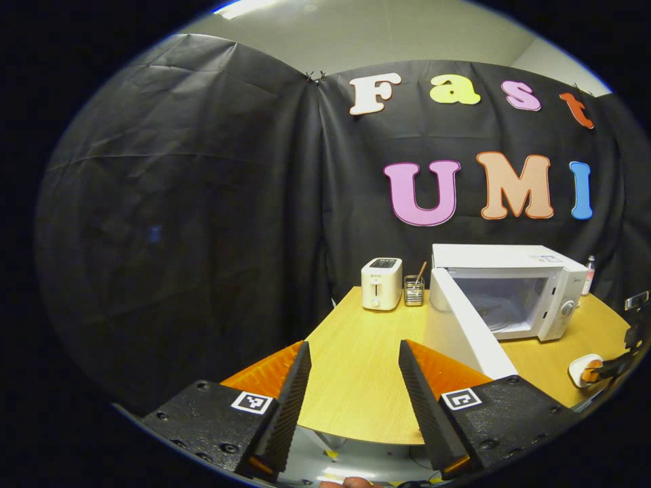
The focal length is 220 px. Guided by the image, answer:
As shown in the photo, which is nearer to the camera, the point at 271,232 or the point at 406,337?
the point at 406,337

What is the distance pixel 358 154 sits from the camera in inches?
34.25

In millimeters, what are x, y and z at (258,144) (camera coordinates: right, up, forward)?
(-238, 378, 641)

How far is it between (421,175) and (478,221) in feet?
1.005

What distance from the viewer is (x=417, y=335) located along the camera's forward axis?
0.483 m

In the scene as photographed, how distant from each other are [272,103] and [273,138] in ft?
0.665

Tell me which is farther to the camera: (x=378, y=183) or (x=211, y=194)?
(x=378, y=183)

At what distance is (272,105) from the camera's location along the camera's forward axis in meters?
0.682

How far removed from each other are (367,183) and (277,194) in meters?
0.385

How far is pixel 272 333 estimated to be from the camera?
2.100ft

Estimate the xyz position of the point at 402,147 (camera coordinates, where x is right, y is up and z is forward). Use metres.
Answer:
(0.304, 0.456, 0.771)

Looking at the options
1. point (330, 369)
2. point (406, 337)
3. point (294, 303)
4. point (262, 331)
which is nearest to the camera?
point (330, 369)

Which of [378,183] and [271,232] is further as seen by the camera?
[378,183]

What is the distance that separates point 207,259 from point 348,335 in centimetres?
42.8

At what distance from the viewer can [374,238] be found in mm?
885

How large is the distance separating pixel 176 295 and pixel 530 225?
1.164 meters

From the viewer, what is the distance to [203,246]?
49.1 cm

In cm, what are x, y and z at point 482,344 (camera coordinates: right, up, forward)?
(14.5, -11.0, 14.4)

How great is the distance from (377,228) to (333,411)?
0.756 m

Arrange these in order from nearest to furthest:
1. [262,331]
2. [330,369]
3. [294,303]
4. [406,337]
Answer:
[330,369]
[406,337]
[262,331]
[294,303]

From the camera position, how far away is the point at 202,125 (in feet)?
1.471

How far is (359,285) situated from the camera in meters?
0.927

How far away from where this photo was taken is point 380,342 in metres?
0.477
